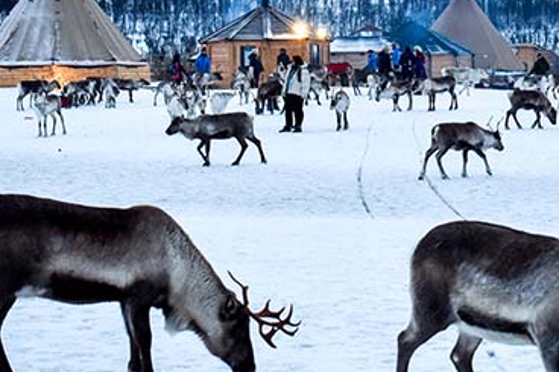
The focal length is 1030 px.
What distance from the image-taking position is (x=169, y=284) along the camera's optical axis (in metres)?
5.80

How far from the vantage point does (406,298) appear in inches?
321

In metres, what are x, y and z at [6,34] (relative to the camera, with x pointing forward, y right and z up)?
(48.96, -12.74, 7.15)

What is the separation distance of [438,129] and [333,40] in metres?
45.0

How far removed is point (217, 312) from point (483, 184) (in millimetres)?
9877

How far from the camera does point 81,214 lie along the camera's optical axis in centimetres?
574

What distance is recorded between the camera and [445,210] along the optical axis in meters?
12.7

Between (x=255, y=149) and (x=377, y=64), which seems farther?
(x=377, y=64)

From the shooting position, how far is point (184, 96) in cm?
3005

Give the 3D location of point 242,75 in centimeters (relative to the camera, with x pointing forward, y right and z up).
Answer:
(3892, -141, 420)

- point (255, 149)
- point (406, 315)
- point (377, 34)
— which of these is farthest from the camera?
point (377, 34)

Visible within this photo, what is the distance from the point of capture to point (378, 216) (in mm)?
12394

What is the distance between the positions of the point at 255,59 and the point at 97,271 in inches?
1210

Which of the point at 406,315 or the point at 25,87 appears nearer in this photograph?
the point at 406,315

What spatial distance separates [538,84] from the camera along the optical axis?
35042 millimetres

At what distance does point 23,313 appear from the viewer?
313 inches

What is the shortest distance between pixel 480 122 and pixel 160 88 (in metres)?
16.7

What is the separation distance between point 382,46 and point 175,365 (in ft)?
172

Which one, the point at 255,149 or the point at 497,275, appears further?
the point at 255,149

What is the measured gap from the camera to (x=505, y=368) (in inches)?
245

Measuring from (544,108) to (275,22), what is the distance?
2753 cm

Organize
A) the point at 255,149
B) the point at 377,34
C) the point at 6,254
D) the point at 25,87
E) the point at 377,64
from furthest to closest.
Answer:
the point at 377,34 → the point at 377,64 → the point at 25,87 → the point at 255,149 → the point at 6,254

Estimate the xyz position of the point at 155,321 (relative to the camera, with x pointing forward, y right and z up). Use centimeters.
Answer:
(783, -91, -99)
